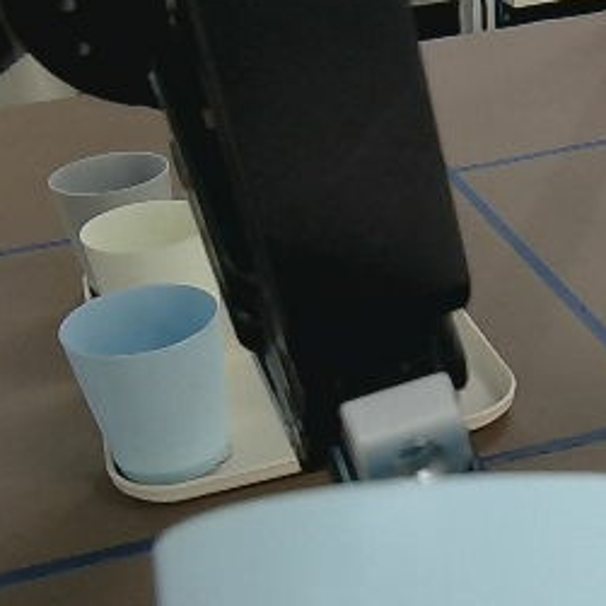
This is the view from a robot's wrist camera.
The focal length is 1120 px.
Prompt: Confirm or deny: the cup at pixel (177, 401) is wider than 0.033 metres. Return a boolean.
Response: true

Prompt: How long is the cup at pixel (177, 401) please? In meters, please. Number only.
Response: 0.101

Prompt: What distance is the cup at pixel (177, 401) from the camera at? In meters, please. Number only.
Response: 0.538

